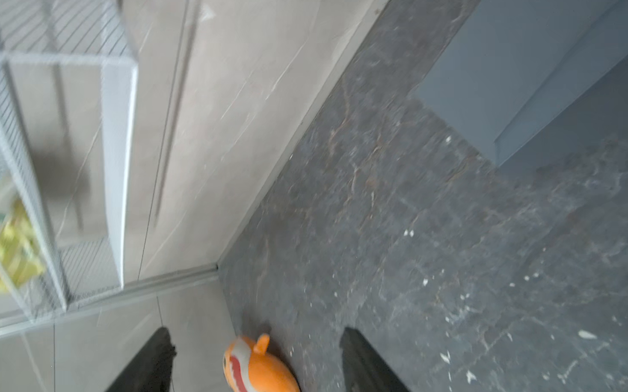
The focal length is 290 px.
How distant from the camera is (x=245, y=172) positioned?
21.72 inches

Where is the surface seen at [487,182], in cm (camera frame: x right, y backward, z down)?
(15.6, -30.3, -1.3)

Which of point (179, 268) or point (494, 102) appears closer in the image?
point (494, 102)

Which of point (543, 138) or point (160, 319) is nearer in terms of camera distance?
point (543, 138)

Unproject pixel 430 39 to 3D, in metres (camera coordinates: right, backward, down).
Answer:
(0.118, -0.321, -0.155)

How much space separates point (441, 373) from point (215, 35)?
1.428 feet

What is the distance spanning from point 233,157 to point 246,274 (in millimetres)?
319

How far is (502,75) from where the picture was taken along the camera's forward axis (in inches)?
11.13

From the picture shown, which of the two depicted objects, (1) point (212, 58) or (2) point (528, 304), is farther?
(1) point (212, 58)

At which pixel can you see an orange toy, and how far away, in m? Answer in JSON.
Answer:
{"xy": [261, 373], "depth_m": 0.572}

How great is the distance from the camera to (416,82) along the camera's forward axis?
0.34 meters

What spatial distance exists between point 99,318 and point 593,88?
951mm

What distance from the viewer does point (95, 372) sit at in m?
0.63

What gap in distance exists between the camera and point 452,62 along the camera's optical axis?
30.9 cm

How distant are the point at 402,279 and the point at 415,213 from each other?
0.08 metres

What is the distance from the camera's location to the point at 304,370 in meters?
0.56

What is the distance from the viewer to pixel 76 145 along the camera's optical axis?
32.2 cm

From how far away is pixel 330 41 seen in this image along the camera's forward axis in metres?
0.40
